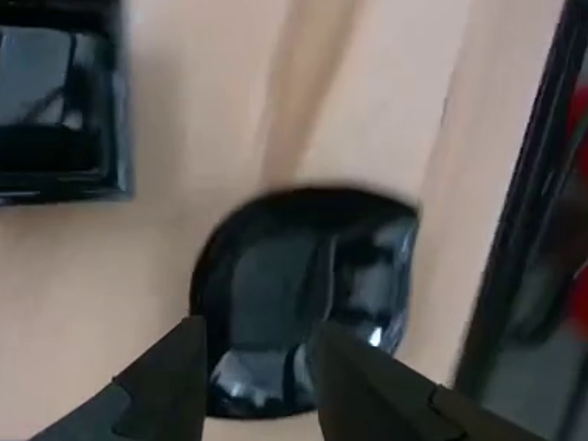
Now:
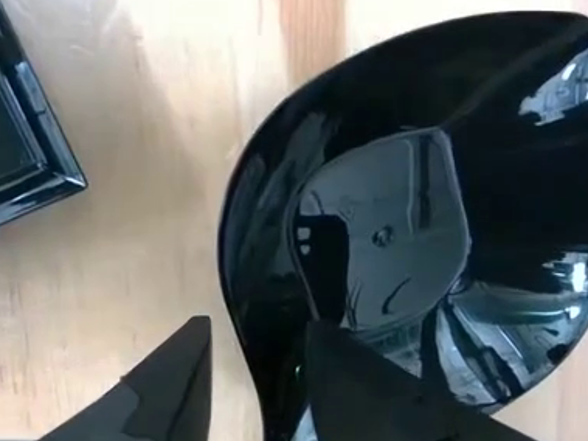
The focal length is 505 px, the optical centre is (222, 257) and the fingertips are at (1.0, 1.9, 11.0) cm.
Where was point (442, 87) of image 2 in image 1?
[340, 221]
